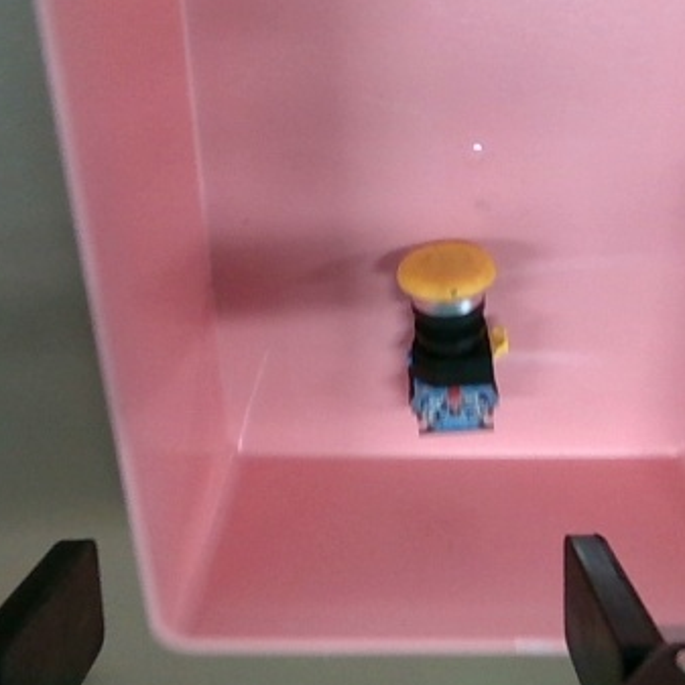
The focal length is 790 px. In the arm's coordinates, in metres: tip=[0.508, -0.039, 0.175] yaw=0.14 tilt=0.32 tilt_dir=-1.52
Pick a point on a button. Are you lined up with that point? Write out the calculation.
Button: pixel (452, 338)
Going straight down, the gripper lands at: (365, 227)
Gap right in the image ≈ 0.034 m
Gap up in the image ≈ -0.036 m
Image right, in the arm's axes = (cos(yaw), sin(yaw)) = (cos(0.14), sin(0.14)) = (0.990, 0.140)
Image up, in the arm's axes = (-sin(yaw), cos(yaw)) = (-0.140, 0.990)
Move = gap right × image right + gap up × image up = 0.034 × (0.990, 0.140) + (-0.036) × (-0.140, 0.990) = (0.039, -0.031) m
Goal = tip + move = (0.508, -0.039) + (0.039, -0.031) = (0.547, -0.070) m
Distance to move = √(0.039² + (-0.031)²) = 0.050 m
Lined up (within 0.02 m)? 0.050 ≥ 0.02, so no
